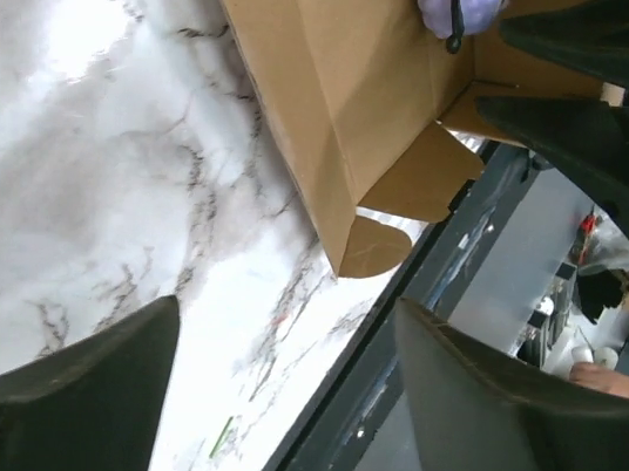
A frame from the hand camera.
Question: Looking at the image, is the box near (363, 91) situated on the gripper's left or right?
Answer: right

